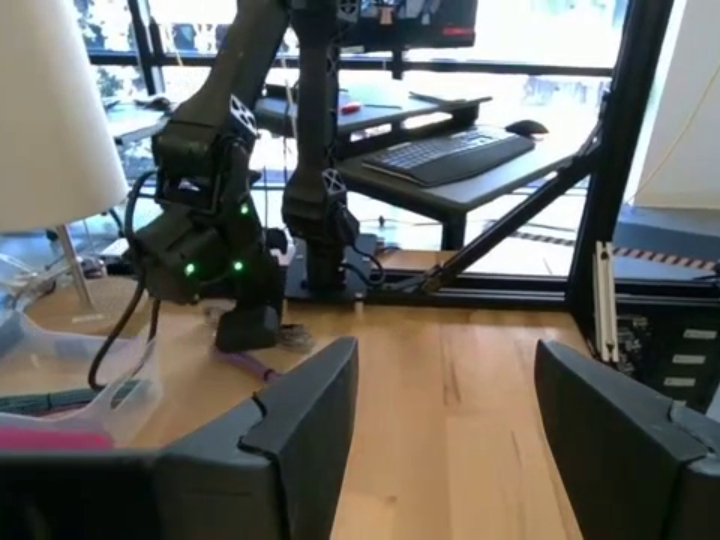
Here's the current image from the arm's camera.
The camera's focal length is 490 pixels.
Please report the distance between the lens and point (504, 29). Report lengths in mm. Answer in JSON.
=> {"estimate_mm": 3061}
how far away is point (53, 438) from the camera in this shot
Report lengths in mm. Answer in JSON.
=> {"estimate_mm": 413}
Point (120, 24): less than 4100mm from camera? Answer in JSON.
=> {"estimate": true}
